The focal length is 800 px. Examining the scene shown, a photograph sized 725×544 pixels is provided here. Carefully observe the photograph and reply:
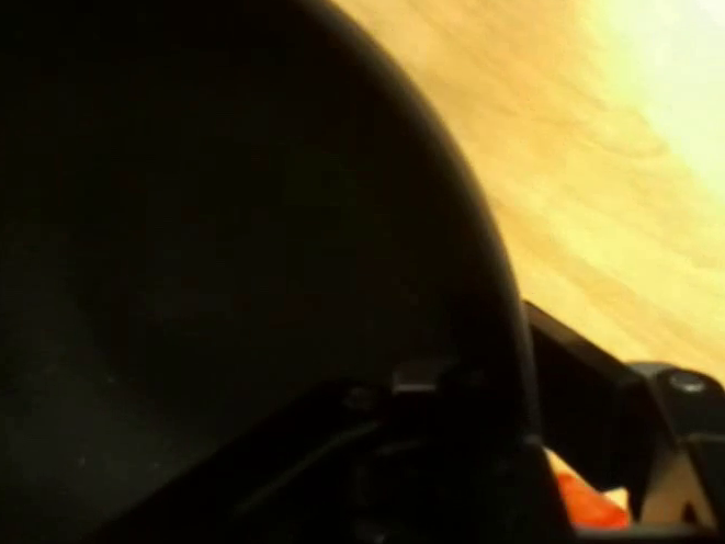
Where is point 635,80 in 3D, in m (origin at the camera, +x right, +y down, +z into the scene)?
(0.117, -0.082, 0.347)

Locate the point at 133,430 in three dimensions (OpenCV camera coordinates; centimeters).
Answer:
(-6.1, 4.2, 21.3)

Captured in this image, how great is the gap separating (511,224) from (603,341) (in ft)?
0.248

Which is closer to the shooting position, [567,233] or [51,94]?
[51,94]

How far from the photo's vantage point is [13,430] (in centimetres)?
20.7

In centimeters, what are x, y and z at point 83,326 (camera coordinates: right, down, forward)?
(-7.2, 1.4, 20.7)

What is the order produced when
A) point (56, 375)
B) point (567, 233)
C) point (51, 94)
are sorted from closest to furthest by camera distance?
point (51, 94) → point (56, 375) → point (567, 233)

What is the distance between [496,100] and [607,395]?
8.33 inches

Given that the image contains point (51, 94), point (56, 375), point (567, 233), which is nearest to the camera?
point (51, 94)

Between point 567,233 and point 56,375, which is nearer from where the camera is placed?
point 56,375

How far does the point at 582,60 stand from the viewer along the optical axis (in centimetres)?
33.3

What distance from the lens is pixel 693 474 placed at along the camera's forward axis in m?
0.097

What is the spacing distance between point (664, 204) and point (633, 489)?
11.24 inches

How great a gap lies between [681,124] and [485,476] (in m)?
0.308

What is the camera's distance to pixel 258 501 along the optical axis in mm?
97

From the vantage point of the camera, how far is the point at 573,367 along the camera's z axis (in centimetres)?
13.6

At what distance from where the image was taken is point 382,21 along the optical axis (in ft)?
0.960

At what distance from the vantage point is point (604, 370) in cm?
13.1

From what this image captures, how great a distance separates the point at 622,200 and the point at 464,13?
11.0 centimetres

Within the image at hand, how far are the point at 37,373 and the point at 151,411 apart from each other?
0.031m

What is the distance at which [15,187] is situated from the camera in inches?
7.39

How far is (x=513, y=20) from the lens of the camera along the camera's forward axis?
0.317 m
